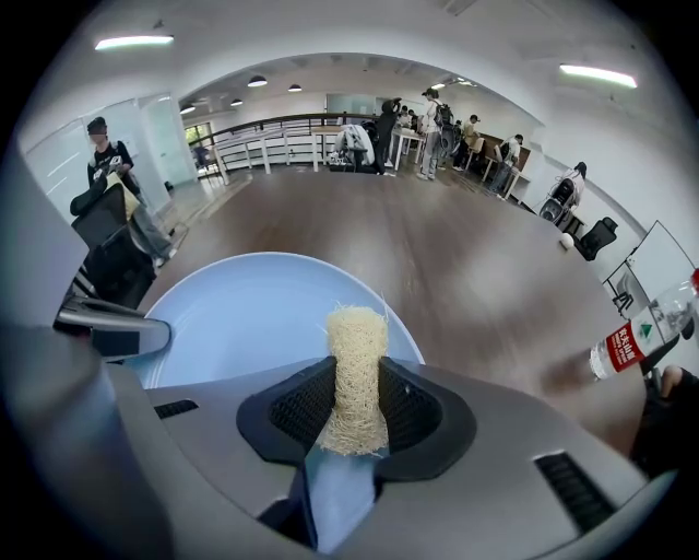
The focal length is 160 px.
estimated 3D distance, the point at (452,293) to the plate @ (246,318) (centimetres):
20.9
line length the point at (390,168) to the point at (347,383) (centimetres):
358.7
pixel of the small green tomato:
Can't see any small green tomato
